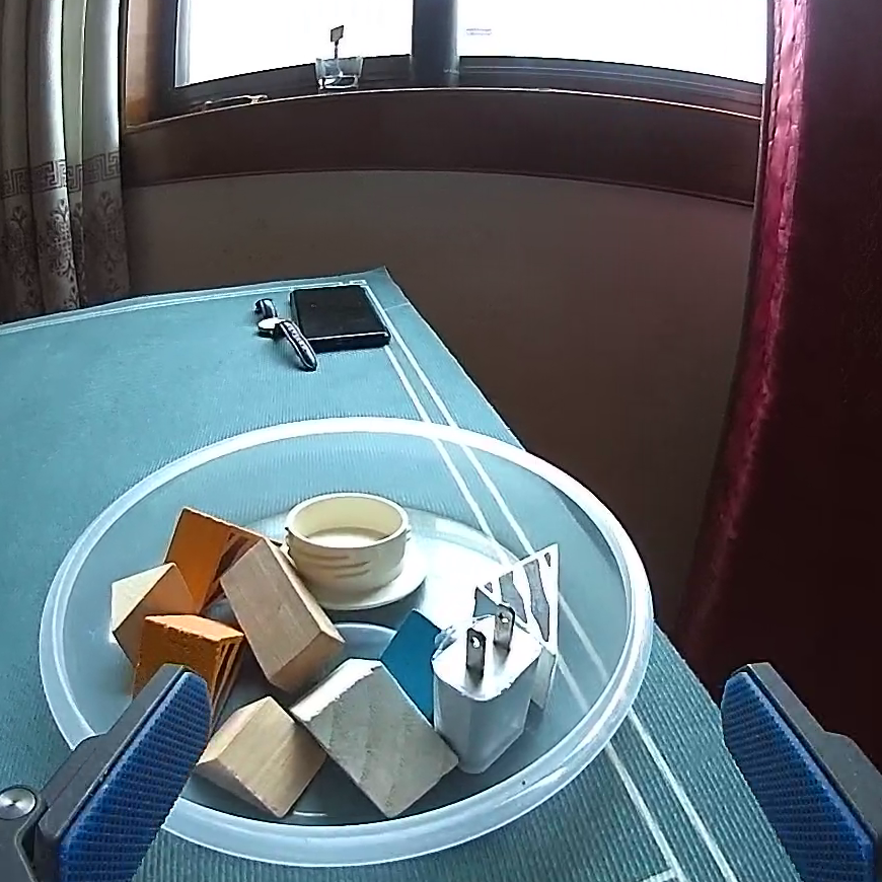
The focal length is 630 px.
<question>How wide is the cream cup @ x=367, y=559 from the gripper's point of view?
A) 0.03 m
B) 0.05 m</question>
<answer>B)</answer>
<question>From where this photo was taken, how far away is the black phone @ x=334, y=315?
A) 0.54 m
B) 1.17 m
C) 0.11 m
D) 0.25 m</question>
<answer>A)</answer>
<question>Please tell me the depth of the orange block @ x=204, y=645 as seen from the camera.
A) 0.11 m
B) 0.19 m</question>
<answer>B)</answer>
